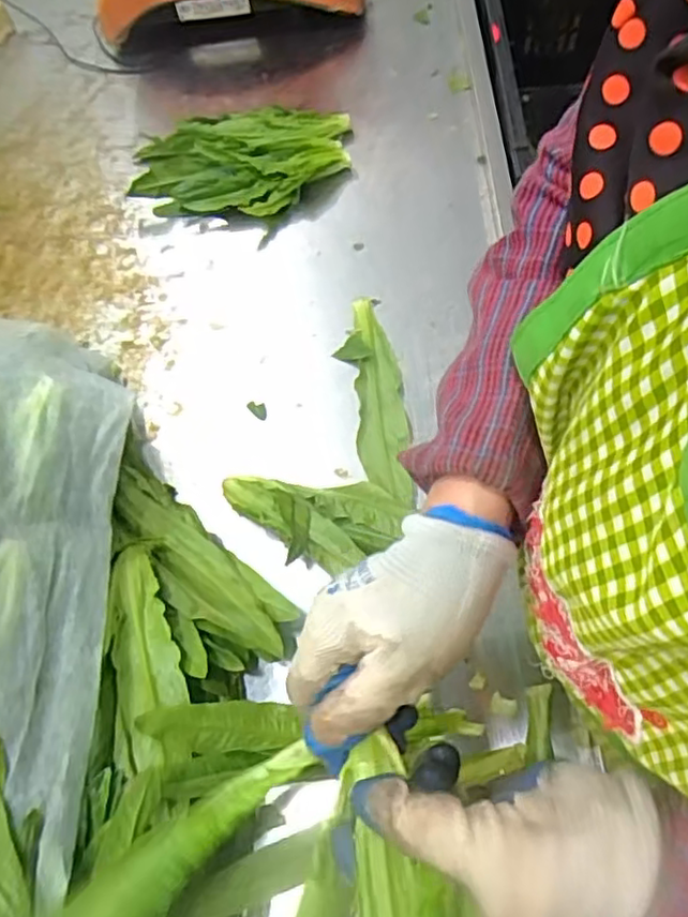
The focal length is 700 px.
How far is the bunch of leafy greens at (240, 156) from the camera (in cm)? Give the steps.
Endpoints: (134, 159), (350, 163)
True span ~ 21.3 cm
Span in the image = sqrt((350 - 134)**2 + (163 - 159)**2) = 216 px
Distance = focal length * true span / span in the image = 700 * 21.3 / 216 = 69.0 cm
